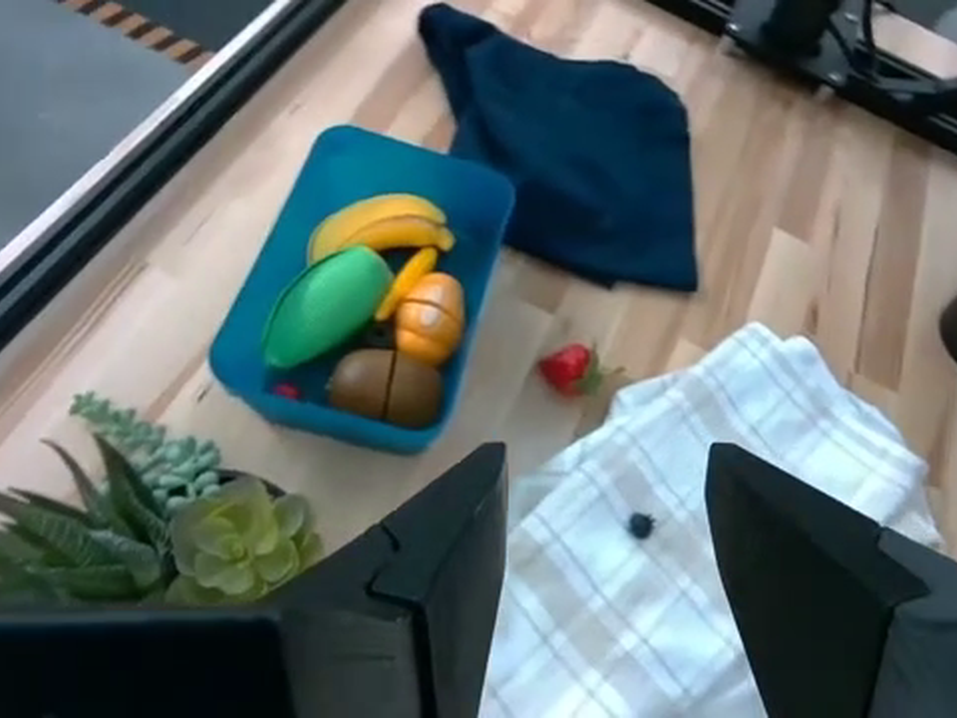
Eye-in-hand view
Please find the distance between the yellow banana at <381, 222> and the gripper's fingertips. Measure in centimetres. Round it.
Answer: 35
